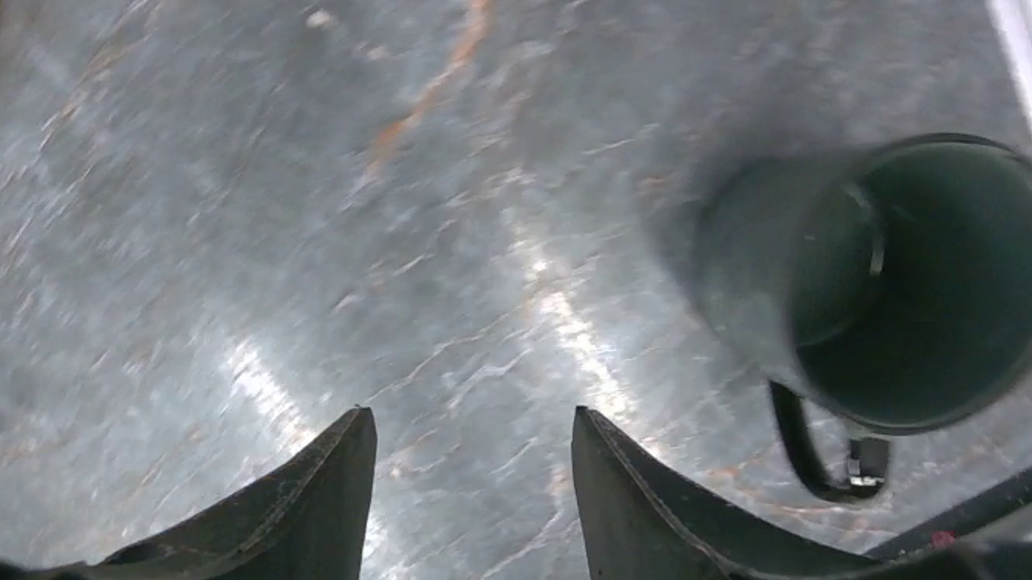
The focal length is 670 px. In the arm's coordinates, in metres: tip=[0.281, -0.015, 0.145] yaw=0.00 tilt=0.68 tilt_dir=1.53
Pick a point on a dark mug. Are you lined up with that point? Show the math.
Dark mug: at (882, 266)
Spot straight below the gripper: (466, 322)
Offset right in the picture ~ 0.170 m
Offset up in the picture ~ 0.022 m
Picture right, in the arm's axes = (cos(yaw), sin(yaw)) = (cos(0.00), sin(0.00)) = (1.000, 0.000)
Picture up, in the arm's axes = (-sin(yaw), cos(yaw)) = (0.000, 1.000)
Move = offset right * picture right + offset up * picture up = 0.170 * (1.000, 0.000) + 0.022 * (0.000, 1.000) = (0.170, 0.022) m
Goal = tip + move = (0.281, -0.015) + (0.170, 0.022) = (0.451, 0.007) m
Distance to move = sqrt(0.170**2 + 0.022**2) = 0.171 m
Lined up (within 0.02 m)? 0.171 >= 0.02, so no
